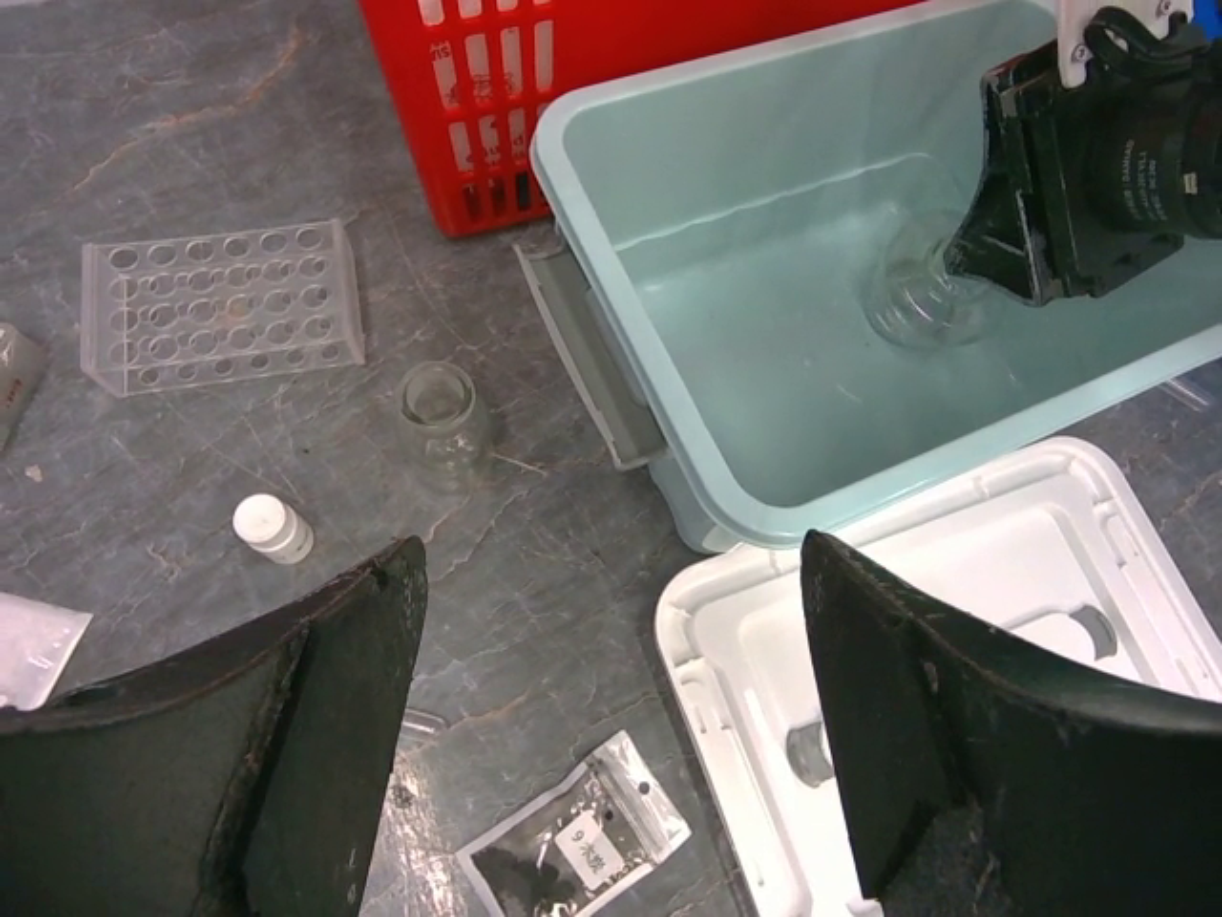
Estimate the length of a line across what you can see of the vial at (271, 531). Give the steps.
Real size ≈ 2.4 cm
Endpoints: (259, 550), (288, 507)
Size in the image = sqrt((288 - 259)^2 + (550 - 507)^2) = 52 px
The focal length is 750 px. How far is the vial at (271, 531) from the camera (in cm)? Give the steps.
Distance = focal length * real size / size in the image = 750 * 2.4 / 52 = 34.6 cm
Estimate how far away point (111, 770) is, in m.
0.057
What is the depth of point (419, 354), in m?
0.429
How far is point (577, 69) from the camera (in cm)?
34.6
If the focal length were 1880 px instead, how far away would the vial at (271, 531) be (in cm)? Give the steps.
Distance = focal length * real size / size in the image = 1880 * 2.4 / 52 = 86.8 cm
